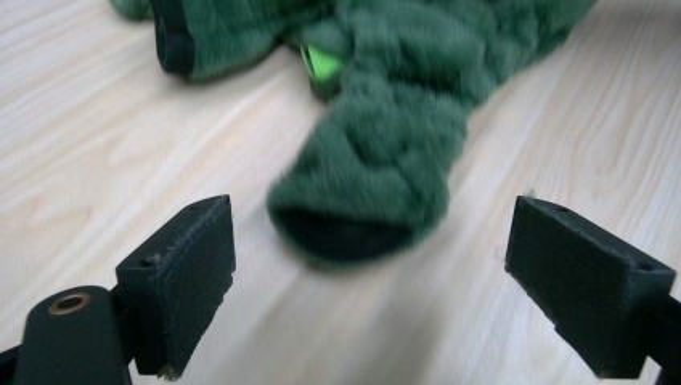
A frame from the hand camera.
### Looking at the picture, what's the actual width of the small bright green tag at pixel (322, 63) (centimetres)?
1.3cm.

